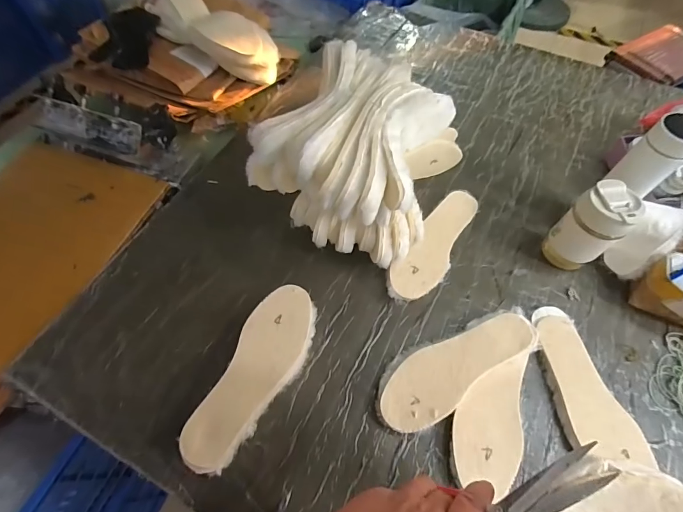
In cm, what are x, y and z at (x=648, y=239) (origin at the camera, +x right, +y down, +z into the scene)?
(48.5, -2.6, 56.5)

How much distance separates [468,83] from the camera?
0.87 metres

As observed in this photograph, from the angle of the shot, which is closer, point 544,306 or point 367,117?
point 367,117

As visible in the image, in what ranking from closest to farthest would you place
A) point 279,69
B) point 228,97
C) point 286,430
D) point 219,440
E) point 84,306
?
1. point 219,440
2. point 286,430
3. point 84,306
4. point 228,97
5. point 279,69

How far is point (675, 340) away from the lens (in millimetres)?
572

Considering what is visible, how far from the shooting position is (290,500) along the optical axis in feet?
1.50

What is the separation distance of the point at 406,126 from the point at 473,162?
12.90 inches

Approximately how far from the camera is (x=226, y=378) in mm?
477

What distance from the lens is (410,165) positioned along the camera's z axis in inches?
24.69

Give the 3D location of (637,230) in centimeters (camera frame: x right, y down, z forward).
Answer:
(47.5, -4.2, 57.6)

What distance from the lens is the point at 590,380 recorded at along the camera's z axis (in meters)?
0.53

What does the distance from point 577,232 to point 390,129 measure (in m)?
0.35

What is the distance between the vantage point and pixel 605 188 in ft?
1.74

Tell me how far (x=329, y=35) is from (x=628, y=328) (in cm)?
99.9

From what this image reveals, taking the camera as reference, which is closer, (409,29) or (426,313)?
(426,313)

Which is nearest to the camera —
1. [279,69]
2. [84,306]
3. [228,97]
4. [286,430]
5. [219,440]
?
[219,440]

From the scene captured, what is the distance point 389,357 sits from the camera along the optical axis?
55.4cm

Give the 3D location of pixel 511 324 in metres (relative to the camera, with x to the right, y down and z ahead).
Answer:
(0.259, 0.104, 0.545)

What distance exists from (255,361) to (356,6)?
1046 mm

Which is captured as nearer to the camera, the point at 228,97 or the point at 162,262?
the point at 162,262

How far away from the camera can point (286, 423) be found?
1.646 ft

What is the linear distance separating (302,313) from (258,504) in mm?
246

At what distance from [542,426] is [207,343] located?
0.51m
